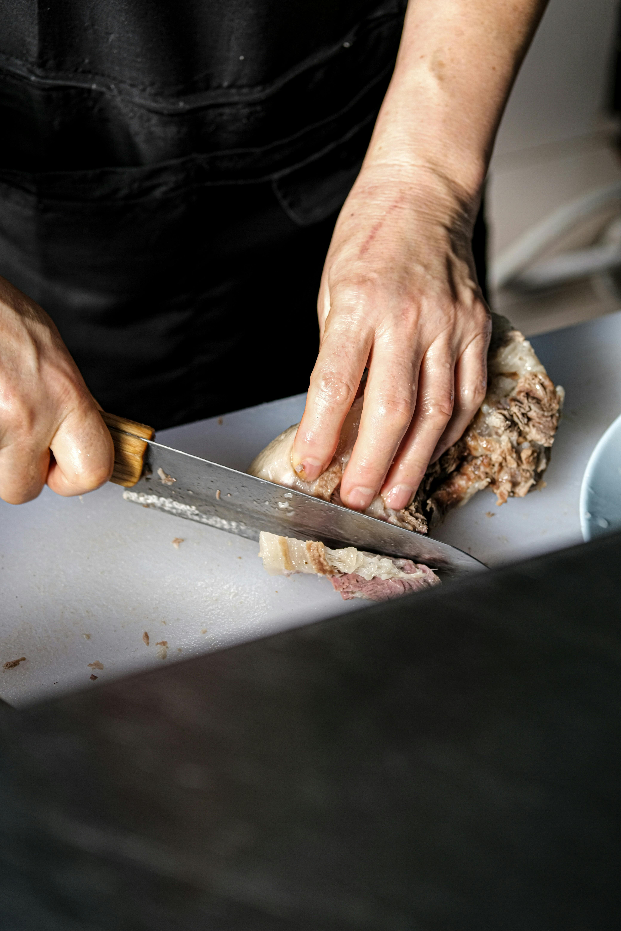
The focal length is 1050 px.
depth of the chef's knife at <259, 503>
[A] 0.801 metres
[B] 0.510 metres
B
What is the distance between the camera and the sliced meat at <469, 459>?
[A] 0.560 metres
[B] 0.392 metres
A
Between the chef's knife at <259, 503> and the sliced meat at <469, 459>, how far is it?
[A] 0.085 metres
[B] 0.122 metres
B
